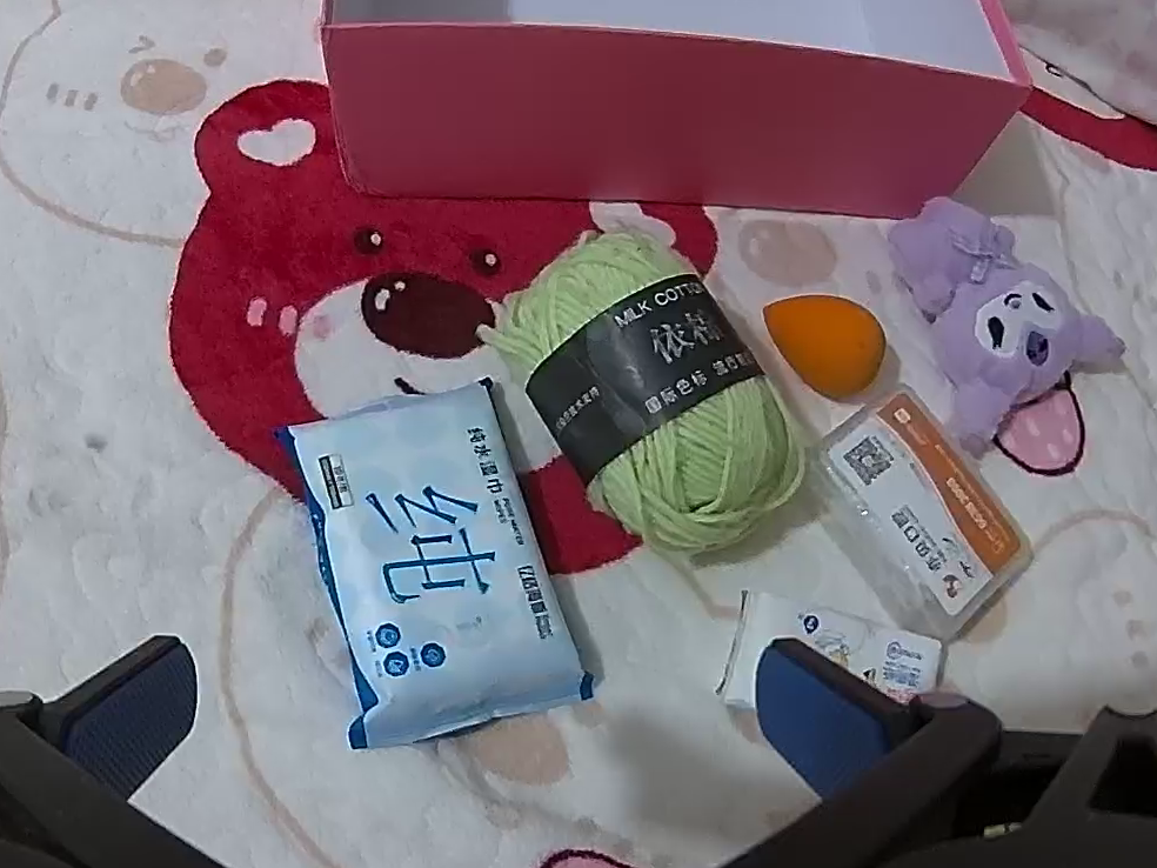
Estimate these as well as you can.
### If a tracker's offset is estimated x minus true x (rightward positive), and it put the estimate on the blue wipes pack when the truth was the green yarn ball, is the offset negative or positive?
negative

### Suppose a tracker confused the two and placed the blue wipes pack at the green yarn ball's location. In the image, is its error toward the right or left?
right

